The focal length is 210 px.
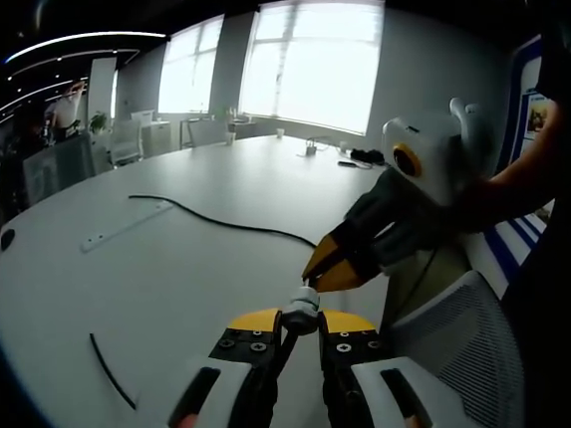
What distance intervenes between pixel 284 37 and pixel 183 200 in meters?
2.958

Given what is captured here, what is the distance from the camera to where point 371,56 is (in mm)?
1820

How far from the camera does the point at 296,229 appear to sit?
1.693 feet

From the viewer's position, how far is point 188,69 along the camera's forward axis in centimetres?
316.5

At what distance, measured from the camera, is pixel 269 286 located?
0.345 m

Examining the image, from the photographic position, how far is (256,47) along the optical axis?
246.2 cm

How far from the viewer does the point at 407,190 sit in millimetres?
163

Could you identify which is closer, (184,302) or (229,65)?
(184,302)

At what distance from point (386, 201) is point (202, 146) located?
1331 millimetres

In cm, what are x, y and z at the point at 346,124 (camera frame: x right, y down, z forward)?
(73.4, -110.4, 235.7)

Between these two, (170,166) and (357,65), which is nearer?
(170,166)

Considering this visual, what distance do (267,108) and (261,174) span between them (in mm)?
2374

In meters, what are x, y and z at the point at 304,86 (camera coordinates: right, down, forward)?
(0.223, -1.686, 2.403)

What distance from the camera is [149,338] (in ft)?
0.698

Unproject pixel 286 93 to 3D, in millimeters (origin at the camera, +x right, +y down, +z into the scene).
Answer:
(-9, -1662, 2560)

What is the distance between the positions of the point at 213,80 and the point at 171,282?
3.763 meters

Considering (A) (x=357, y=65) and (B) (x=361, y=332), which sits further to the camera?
(A) (x=357, y=65)

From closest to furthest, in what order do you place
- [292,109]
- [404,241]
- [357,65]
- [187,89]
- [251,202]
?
[404,241]
[251,202]
[357,65]
[292,109]
[187,89]

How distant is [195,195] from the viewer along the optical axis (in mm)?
620

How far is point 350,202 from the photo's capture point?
71.4 centimetres

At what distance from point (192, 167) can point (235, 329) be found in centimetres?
91.1

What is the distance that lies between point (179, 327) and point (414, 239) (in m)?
0.309

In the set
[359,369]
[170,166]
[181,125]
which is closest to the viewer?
[359,369]
